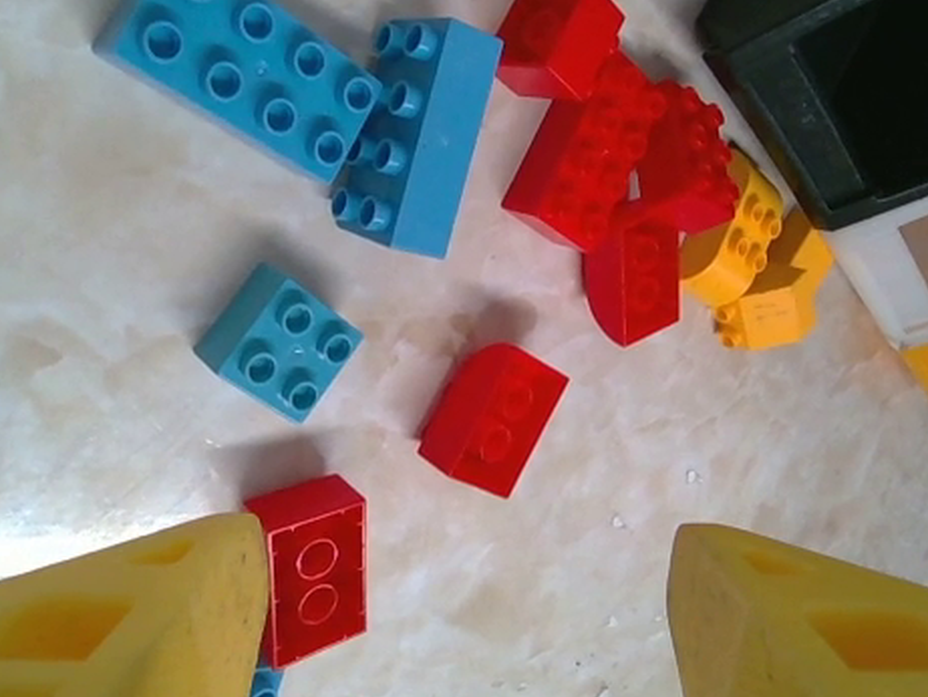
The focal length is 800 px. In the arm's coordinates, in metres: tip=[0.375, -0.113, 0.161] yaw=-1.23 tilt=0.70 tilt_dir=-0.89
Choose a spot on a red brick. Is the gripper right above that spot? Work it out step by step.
Red brick: at (311, 569)
Going straight down, the gripper lands at: (118, 294)
Offset right in the picture ~ 0.040 m
Offset up in the picture ~ -0.086 m
Picture right, in the arm's axes = (cos(yaw), sin(yaw)) = (cos(-1.23), sin(-1.23)) = (0.334, -0.942)
Picture up, in the arm's axes = (-sin(yaw), cos(yaw)) = (0.942, 0.334)
Move = offset right * picture right + offset up * picture up = 0.040 * (0.334, -0.942) + (-0.086) * (0.942, 0.334) = (-0.068, -0.066) m
Target = tip + move = (0.375, -0.113) + (-0.068, -0.066) = (0.307, -0.179) m
Distance to move = sqrt((-0.068)**2 + (-0.066)**2) = 0.095 m
Lined up (within 0.02 m)? 0.095 >= 0.02, so no
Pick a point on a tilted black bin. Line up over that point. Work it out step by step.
Tilted black bin: at (908, 3)
Going straight down, the gripper lands at: (118, 294)
Offset right in the picture ~ 0.362 m
Offset up in the picture ~ 0.092 m
Picture right, in the arm's axes = (cos(yaw), sin(yaw)) = (cos(-1.23), sin(-1.23)) = (0.334, -0.942)
Picture up, in the arm's axes = (-sin(yaw), cos(yaw)) = (0.942, 0.334)
Move = offset right * picture right + offset up * picture up = 0.362 * (0.334, -0.942) + 0.092 * (0.942, 0.334) = (0.208, -0.310) m
Target = tip + move = (0.375, -0.113) + (0.208, -0.310) = (0.583, -0.423) m
Distance to move = sqrt(0.208**2 + (-0.310)**2) = 0.373 m
Lined up to begin with (within 0.02 m)? 0.373 >= 0.02, so no
